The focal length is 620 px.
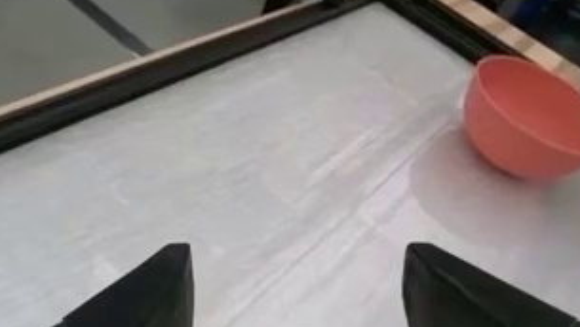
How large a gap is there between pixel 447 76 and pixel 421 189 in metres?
0.235

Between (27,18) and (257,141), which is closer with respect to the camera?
(257,141)

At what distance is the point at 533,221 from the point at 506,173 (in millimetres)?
65

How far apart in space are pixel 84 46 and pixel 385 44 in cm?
145.0

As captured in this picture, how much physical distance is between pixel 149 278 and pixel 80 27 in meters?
2.137

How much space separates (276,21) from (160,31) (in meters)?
1.583

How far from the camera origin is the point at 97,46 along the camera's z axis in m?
2.005

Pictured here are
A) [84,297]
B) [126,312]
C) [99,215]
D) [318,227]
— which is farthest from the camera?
[318,227]

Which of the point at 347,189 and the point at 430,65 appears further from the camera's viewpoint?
the point at 430,65

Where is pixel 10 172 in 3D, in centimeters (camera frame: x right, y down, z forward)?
(-20.5, 0.6, 43.6)

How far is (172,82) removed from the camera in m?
0.579

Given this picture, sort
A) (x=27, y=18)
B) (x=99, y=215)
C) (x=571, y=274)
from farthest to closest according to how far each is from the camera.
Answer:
1. (x=27, y=18)
2. (x=571, y=274)
3. (x=99, y=215)

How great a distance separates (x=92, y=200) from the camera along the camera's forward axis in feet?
1.462

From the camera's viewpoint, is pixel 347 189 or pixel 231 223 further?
pixel 347 189

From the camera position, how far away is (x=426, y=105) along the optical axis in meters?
0.715

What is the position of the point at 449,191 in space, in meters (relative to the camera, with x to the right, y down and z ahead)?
(0.154, 0.027, 0.613)

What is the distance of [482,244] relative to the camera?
1.864 ft

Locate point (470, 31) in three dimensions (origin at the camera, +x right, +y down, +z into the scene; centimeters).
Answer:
(24.6, -18.2, 86.8)

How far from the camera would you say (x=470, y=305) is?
3.28 inches

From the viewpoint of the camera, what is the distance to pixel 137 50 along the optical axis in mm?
2061

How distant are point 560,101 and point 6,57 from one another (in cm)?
161.6

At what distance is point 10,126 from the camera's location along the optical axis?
45.5 centimetres

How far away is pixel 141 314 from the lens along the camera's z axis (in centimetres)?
7.7
